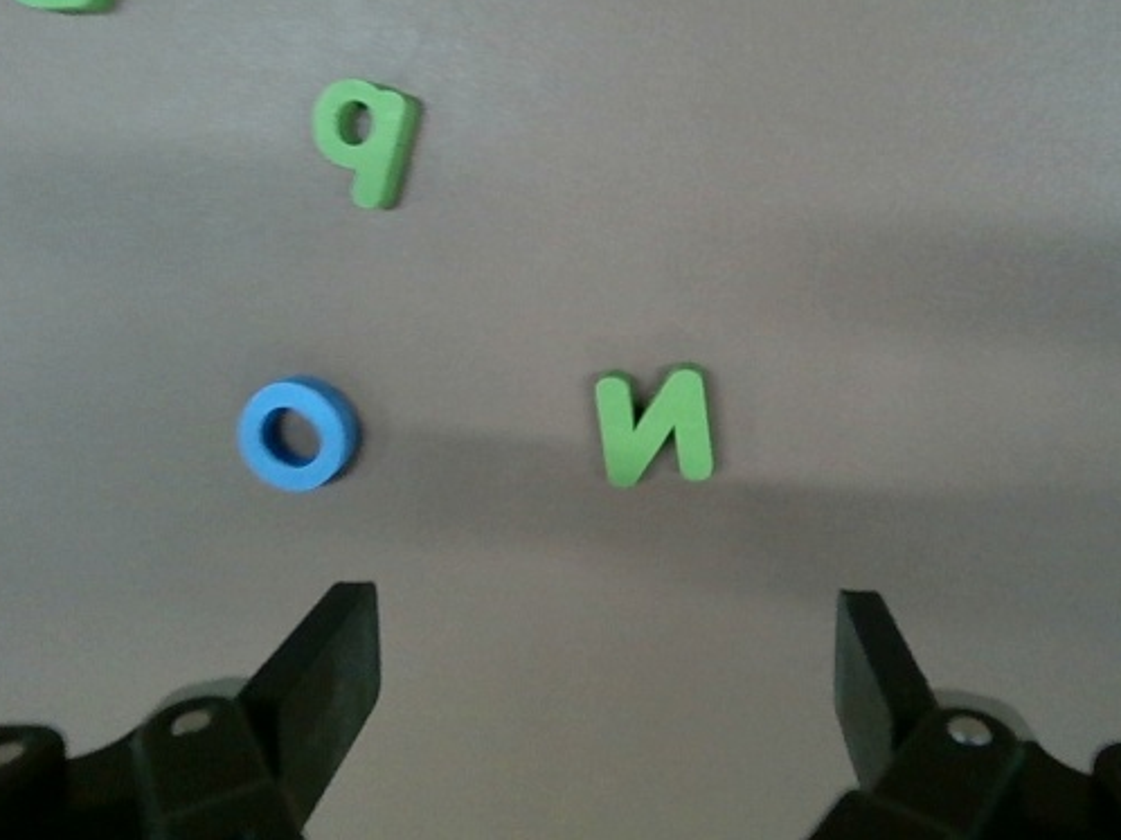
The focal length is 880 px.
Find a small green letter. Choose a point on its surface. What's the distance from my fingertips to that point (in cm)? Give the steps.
Where the fingertips would meet: pixel (607, 639), depth ≈ 16.4 cm
Small green letter: pixel (678, 413), depth ≈ 24.0 cm
Forward = object depth - fingertip depth = 24.0 - 16.4 = 7.6 cm
Right of the fingertips ≈ 1.5 cm
Down from the fingertips ≈ -3.4 cm
Straight-line distance = sqrt(forward^2 + right^2 + down^2) = sqrt(7.6^2 + 1.5^2 + (-3.4)^2) = 8.5 cm
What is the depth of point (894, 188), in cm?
23.1
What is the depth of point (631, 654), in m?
0.261
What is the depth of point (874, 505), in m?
0.247
